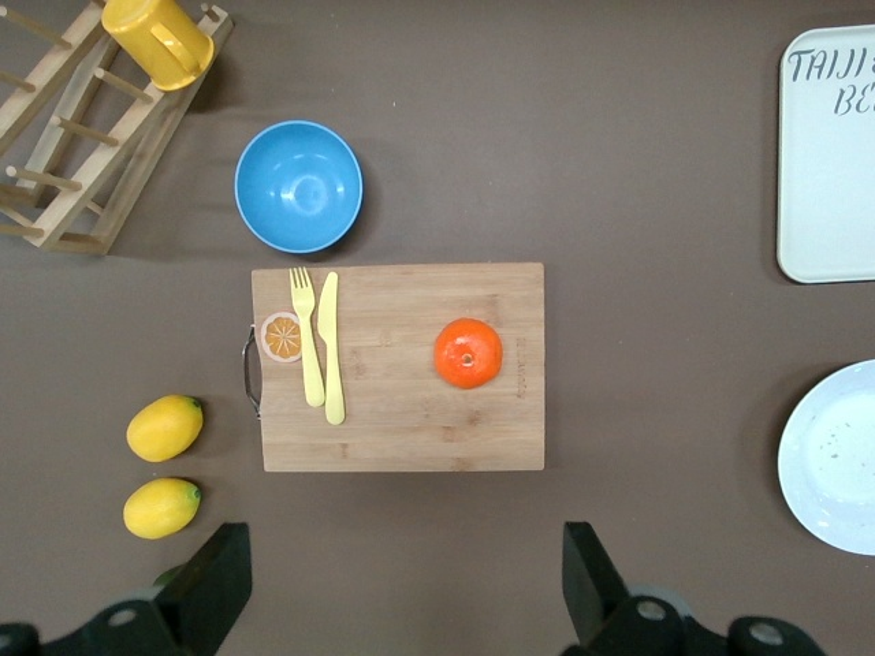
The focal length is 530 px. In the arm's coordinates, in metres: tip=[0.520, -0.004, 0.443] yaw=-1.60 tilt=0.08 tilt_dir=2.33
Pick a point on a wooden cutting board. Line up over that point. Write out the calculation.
Wooden cutting board: pixel (412, 422)
Going straight down, the gripper lands at: (452, 340)
Error right in the picture ≈ -0.050 m
Error up in the picture ≈ -0.103 m
Picture right, in the arm's axes = (cos(yaw), sin(yaw)) = (cos(-1.60), sin(-1.60)) = (-0.029, -1.000)
Picture up, in the arm's axes = (-sin(yaw), cos(yaw)) = (1.000, -0.029)
Move = error right · picture right + error up · picture up = -0.050 · (-0.029, -1.000) + (-0.103) · (1.000, -0.029) = (-0.102, 0.053) m
Goal = tip + move = (0.520, -0.004) + (-0.102, 0.053) = (0.418, 0.049) m
Distance to move = √((-0.102)² + 0.053²) = 0.115 m
Lined up before moving (within 0.02 m)? 0.115 ≥ 0.02, so no
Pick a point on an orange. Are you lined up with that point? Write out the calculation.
Orange: pixel (469, 351)
Going straight down, the gripper lands at: (452, 340)
Error right in the picture ≈ 0.017 m
Error up in the picture ≈ -0.010 m
Picture right, in the arm's axes = (cos(yaw), sin(yaw)) = (cos(-1.60), sin(-1.60)) = (-0.029, -1.000)
Picture up, in the arm's axes = (-sin(yaw), cos(yaw)) = (1.000, -0.029)
Move = error right · picture right + error up · picture up = 0.017 · (-0.029, -1.000) + (-0.010) · (1.000, -0.029) = (-0.010, -0.017) m
Goal = tip + move = (0.520, -0.004) + (-0.010, -0.017) = (0.510, -0.021) m
Distance to move = √((-0.010)² + (-0.017)²) = 0.01972 m
Lined up (within 0.02 m)? 0.01972 < 0.02, so yes
